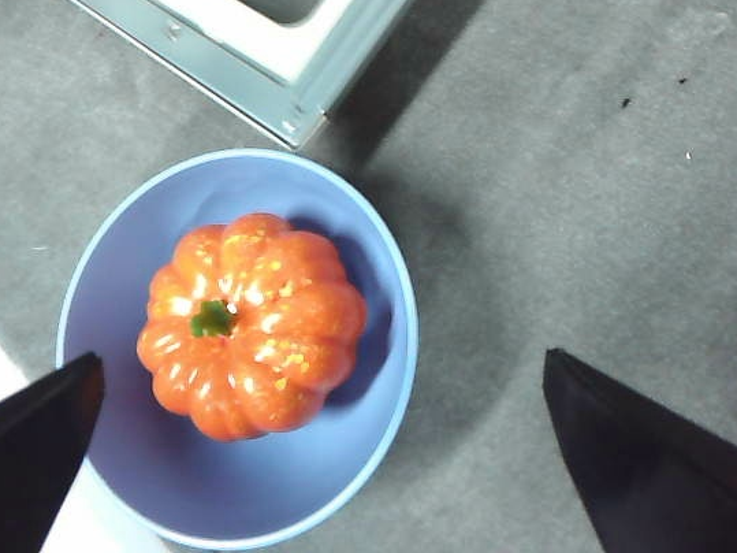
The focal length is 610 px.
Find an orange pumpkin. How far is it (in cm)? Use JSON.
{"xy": [252, 330], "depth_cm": 20.6}
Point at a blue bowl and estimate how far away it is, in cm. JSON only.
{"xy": [209, 494], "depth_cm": 22.4}
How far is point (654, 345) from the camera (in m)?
0.22
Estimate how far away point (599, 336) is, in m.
0.23
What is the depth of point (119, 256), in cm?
24.4
